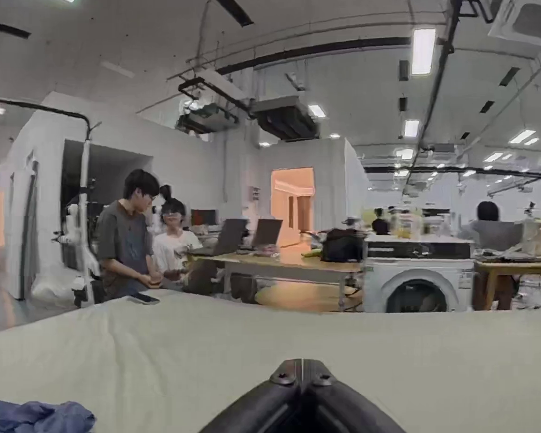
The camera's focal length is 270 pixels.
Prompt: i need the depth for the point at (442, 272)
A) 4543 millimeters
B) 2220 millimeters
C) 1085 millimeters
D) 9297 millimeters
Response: C) 1085 millimeters

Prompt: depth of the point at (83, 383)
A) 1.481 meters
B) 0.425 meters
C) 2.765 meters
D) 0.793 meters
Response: B) 0.425 meters

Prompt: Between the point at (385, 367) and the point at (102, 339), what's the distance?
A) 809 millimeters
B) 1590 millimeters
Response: A) 809 millimeters

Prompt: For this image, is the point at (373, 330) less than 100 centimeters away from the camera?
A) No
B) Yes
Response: B) Yes

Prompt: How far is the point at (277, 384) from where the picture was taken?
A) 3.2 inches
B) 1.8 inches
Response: A) 3.2 inches

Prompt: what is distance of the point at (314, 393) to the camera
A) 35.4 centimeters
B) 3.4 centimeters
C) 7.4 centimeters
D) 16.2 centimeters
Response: C) 7.4 centimeters

